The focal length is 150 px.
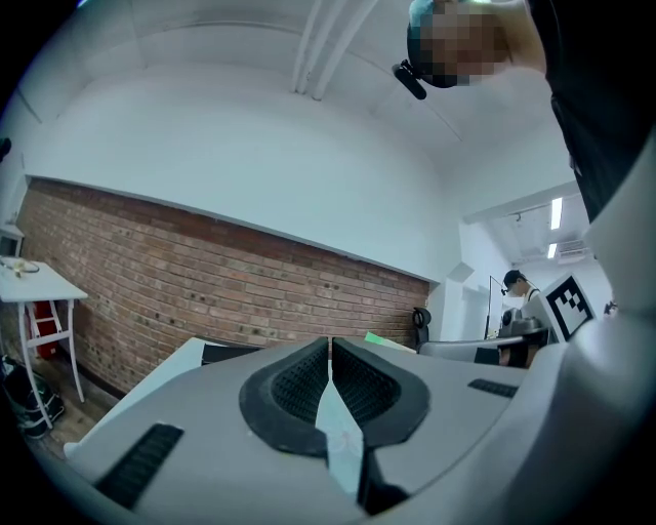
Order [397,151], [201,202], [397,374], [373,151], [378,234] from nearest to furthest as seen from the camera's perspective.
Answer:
[397,374] → [201,202] → [378,234] → [373,151] → [397,151]

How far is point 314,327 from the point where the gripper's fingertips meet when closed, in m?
0.903

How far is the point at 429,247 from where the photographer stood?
1.304m

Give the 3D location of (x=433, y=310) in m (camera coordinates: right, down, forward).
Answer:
(1.023, 0.473, 1.319)

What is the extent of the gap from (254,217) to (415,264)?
1.219m

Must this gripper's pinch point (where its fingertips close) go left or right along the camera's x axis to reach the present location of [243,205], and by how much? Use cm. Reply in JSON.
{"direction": "left", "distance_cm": 45.7}

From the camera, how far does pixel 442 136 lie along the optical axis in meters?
1.340

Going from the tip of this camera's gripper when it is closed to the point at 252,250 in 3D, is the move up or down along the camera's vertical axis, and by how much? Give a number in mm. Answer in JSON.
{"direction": "up", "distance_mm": 121}

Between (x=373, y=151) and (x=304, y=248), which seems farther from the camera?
(x=373, y=151)

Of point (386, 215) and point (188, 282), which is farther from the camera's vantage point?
point (386, 215)

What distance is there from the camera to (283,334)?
0.852 meters

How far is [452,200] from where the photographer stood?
1424 millimetres

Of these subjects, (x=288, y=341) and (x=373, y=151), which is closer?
(x=288, y=341)

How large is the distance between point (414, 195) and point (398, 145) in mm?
638

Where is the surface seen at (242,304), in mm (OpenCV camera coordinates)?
(-485, 235, 786)

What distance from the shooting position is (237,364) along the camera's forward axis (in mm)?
63

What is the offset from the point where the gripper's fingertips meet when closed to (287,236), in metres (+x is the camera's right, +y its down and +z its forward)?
(-0.239, -0.198, 0.727)

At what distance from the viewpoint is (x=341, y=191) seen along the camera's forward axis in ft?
3.208

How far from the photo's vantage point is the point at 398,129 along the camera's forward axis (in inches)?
56.23

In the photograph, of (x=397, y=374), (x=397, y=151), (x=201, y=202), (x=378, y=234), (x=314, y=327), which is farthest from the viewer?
(x=397, y=151)

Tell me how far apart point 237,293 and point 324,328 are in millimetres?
573

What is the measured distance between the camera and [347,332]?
1.017m

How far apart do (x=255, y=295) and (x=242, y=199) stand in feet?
1.759

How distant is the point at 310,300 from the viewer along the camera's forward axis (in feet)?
3.099

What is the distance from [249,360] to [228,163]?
3.400 ft

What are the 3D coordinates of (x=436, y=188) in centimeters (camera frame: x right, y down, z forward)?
(129.4, -89.7, 154.6)

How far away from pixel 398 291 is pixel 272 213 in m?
1.134
